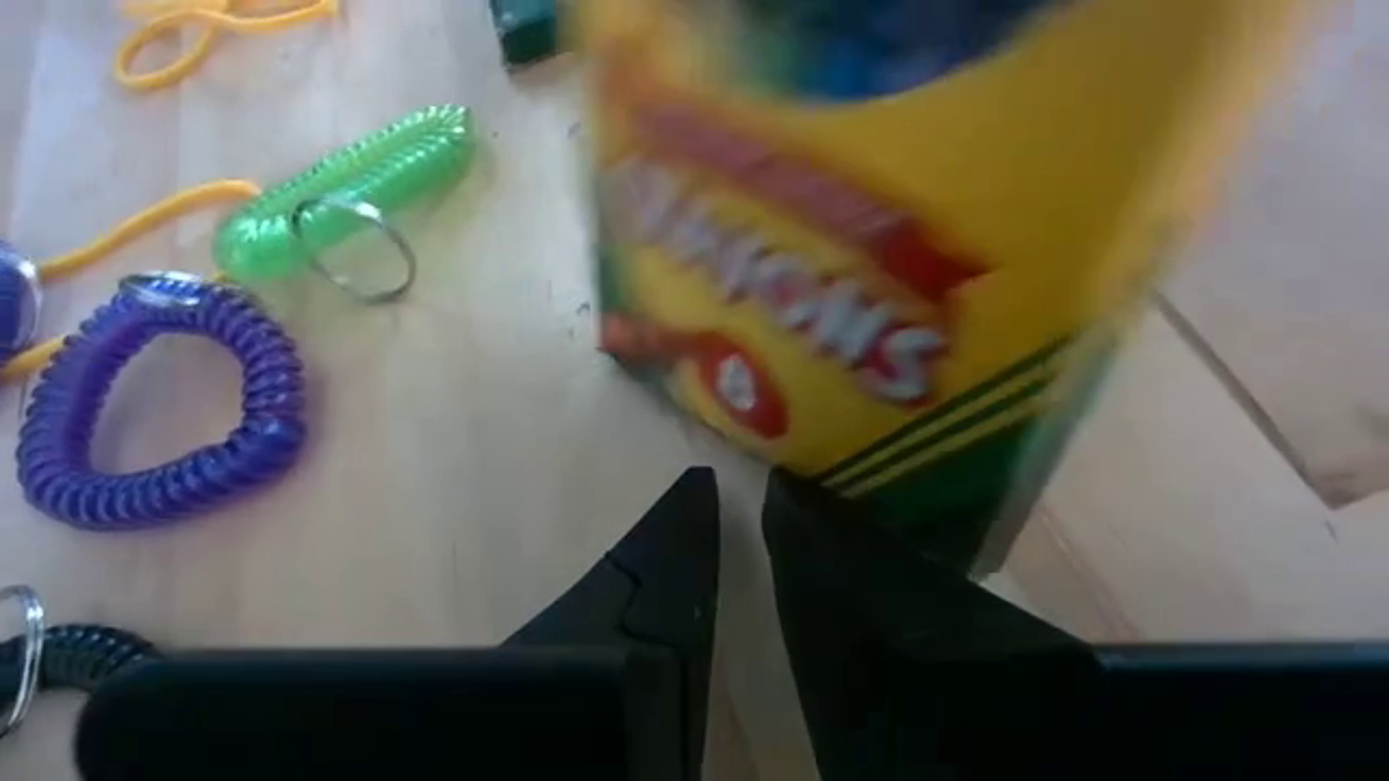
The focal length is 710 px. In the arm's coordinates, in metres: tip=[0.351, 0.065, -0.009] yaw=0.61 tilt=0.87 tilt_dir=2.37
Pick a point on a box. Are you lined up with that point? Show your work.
Box: pixel (871, 283)
Where the gripper would land if lowered straight down: (760, 511)
Offset right in the image ≈ 0.018 m
Offset up in the image ≈ 0.008 m
Image right, in the arm's axes = (cos(yaw), sin(yaw)) = (cos(0.61), sin(0.61)) = (0.820, 0.573)
Image up, in the arm's axes = (-sin(yaw), cos(yaw)) = (-0.573, 0.820)
Move = offset right × image right + offset up × image up = 0.018 × (0.820, 0.573) + 0.008 × (-0.573, 0.820) = (0.010, 0.017) m
New position = tip + move = (0.351, 0.065) + (0.010, 0.017) = (0.361, 0.082) m
Length of the move = √(0.010² + 0.017²) = 0.01972 m
Lined up (within 0.02 m)? 0.01972 < 0.02, so yes
